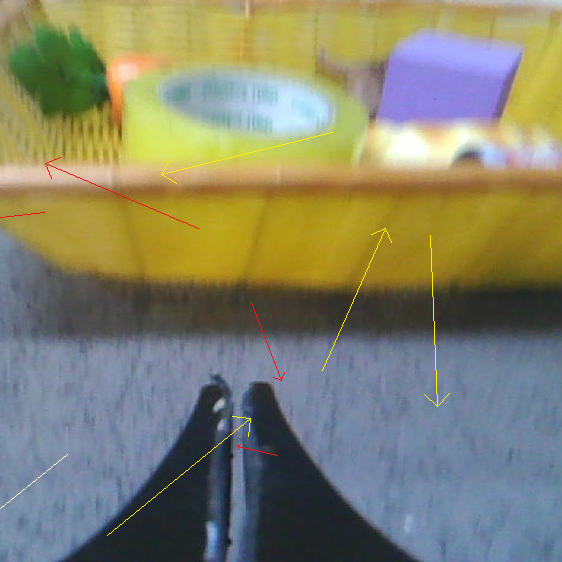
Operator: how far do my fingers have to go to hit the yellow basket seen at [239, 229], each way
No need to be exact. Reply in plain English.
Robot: 0in to the right, 1in up and 3in forward in the gripper frame.
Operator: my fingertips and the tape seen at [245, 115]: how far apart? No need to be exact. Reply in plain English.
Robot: 9in away.
